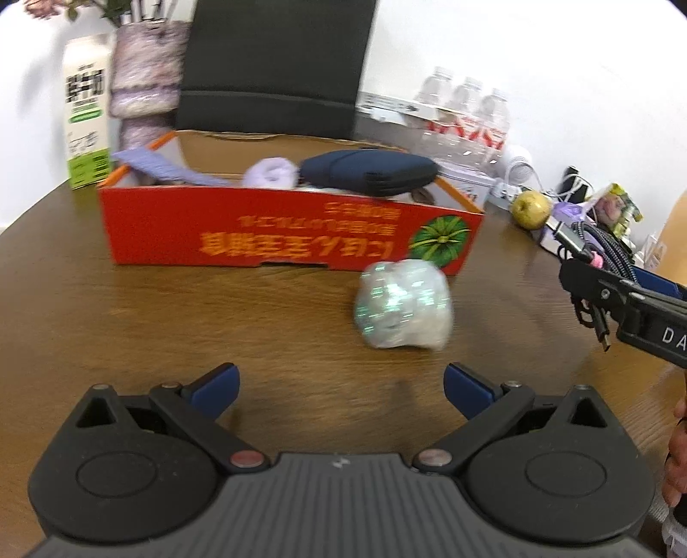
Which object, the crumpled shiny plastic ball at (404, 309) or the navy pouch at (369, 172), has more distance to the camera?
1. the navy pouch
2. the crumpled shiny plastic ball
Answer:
1
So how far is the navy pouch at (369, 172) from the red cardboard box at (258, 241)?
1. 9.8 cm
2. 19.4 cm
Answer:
1
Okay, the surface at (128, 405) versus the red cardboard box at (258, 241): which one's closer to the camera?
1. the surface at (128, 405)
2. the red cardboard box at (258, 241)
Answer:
1
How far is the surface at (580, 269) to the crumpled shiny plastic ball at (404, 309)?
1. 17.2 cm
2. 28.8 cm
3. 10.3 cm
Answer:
3
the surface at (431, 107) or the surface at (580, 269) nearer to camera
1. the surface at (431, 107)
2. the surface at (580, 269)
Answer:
2
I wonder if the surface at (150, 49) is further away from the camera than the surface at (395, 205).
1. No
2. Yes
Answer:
2
